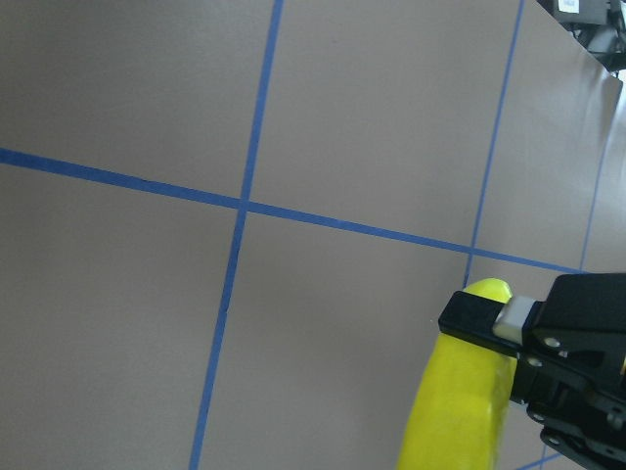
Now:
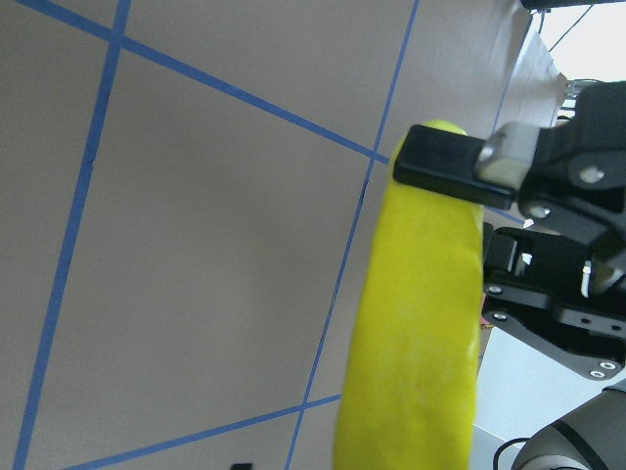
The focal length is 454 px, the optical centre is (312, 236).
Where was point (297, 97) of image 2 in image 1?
[395, 215]
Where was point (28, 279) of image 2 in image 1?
[178, 418]
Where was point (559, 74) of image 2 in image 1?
out of view
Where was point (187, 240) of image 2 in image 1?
[304, 362]
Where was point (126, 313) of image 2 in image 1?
[255, 437]
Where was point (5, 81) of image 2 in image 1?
[161, 259]
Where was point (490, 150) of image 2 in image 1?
moved
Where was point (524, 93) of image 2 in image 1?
[624, 156]
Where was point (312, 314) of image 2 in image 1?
hidden
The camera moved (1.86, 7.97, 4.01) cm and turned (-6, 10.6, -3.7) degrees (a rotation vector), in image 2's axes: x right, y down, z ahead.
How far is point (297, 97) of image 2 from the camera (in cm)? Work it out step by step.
In image 1: (395, 215)
Lens distortion: small
Corrected for the turn = (395, 215) rotated by (6, -10.6, 3.7) degrees = (313, 170)
Disparity in y = 170 - 97 = 73 px
Pixels from centre = 170 - 236 = -66 px
Depth = (focal length × move down - pixels from centre × move ahead) / disparity = (454 × 7.97 - (-66) × 4.01) / 73 = (3618.38 - (-264.66)) / 73 = 3883.04 / 73 = 53.2 cm
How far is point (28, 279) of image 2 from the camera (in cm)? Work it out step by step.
In image 1: (178, 418)
Lens distortion: small
Corrected for the turn = (178, 418) rotated by (6, -10.6, 3.7) degrees = (76, 364)
Disparity in y = 364 - 279 = 85 px
Pixels from centre = 364 - 236 = 128 px
Depth = (focal length × move down - pixels from centre × move ahead) / disparity = (454 × 7.97 - 128 × 4.01) / 85 = (3618.38 - 513.28) / 85 = 3105.1 / 85 = 36.5 cm
